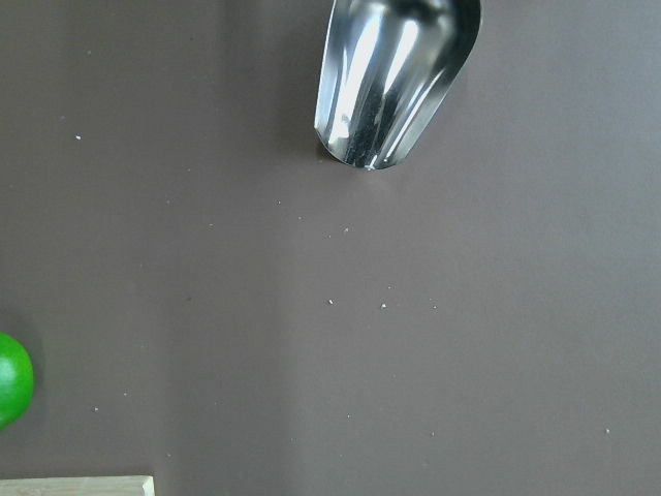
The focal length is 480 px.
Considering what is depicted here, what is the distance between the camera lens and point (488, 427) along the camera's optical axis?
0.357m

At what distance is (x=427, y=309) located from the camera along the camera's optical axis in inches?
14.01

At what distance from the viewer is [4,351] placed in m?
0.335

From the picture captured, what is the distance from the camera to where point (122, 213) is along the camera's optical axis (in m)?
0.360

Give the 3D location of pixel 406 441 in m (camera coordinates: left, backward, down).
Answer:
(-0.056, -0.360, 0.147)

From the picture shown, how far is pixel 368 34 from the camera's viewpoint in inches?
12.81

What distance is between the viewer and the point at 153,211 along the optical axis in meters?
0.359

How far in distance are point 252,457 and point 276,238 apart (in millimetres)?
168

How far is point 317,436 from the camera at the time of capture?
36.1 centimetres

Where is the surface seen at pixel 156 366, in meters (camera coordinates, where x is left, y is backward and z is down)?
(0.133, -0.363, 0.091)

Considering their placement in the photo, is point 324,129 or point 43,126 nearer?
point 324,129

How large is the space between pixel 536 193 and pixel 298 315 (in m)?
0.197

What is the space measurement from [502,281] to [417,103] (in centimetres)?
14.3

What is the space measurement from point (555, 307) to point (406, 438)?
148 millimetres

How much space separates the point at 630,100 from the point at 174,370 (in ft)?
1.288

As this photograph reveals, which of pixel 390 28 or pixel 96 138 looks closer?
pixel 390 28

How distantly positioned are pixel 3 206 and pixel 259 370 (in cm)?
23.1

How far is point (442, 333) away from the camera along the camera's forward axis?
356 mm

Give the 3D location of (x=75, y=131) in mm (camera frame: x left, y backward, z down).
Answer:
(192, -359, -86)

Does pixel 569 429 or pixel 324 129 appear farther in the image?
pixel 569 429

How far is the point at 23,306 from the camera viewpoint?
36.4 cm
